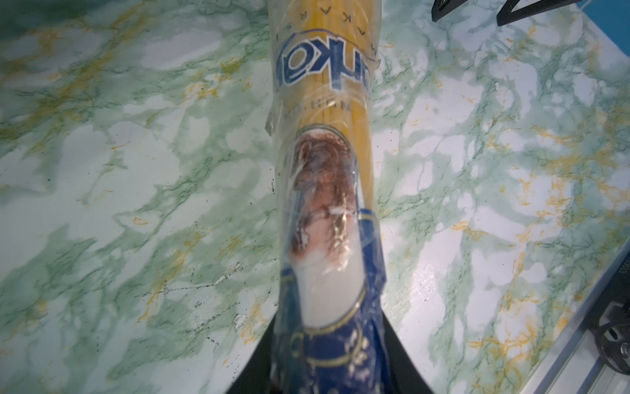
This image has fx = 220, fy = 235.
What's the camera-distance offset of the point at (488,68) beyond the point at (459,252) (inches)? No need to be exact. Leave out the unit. 3
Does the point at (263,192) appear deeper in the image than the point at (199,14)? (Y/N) N
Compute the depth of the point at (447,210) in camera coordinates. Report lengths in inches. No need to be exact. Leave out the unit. 9
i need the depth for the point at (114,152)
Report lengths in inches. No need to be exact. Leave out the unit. 8
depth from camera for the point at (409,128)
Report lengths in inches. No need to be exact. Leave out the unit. 10
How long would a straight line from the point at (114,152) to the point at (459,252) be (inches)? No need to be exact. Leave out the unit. 14
